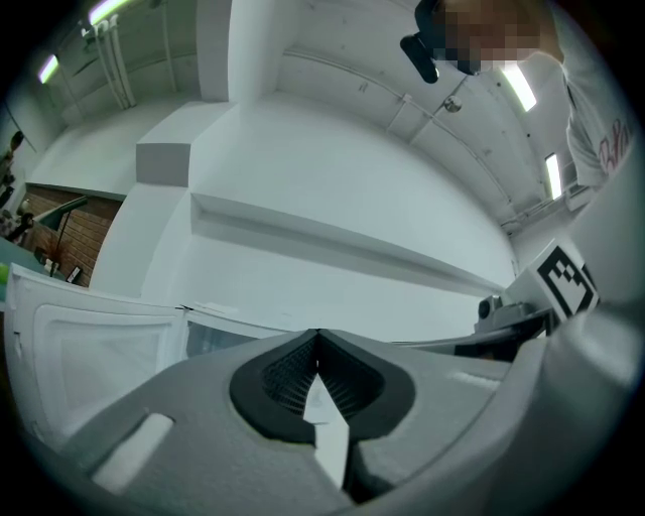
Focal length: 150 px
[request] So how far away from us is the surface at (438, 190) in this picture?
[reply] 51.4in
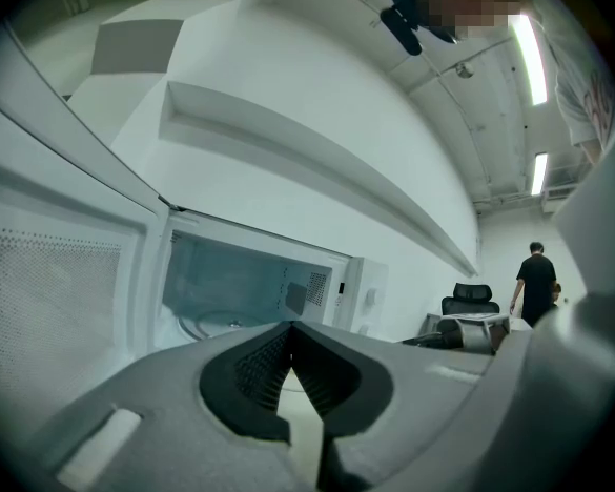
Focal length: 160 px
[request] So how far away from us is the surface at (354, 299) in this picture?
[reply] 11.8in
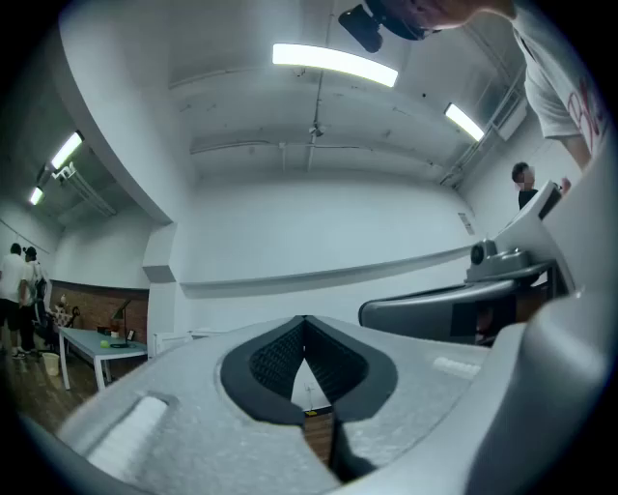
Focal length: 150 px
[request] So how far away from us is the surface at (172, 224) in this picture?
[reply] 52.0in
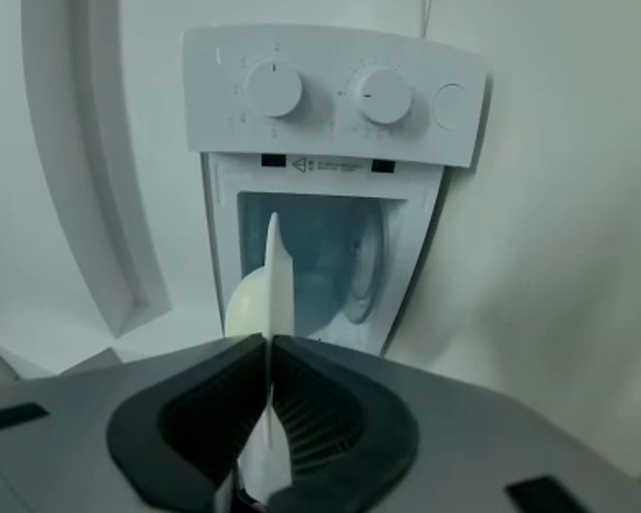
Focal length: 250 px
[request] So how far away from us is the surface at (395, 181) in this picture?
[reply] 9.2in
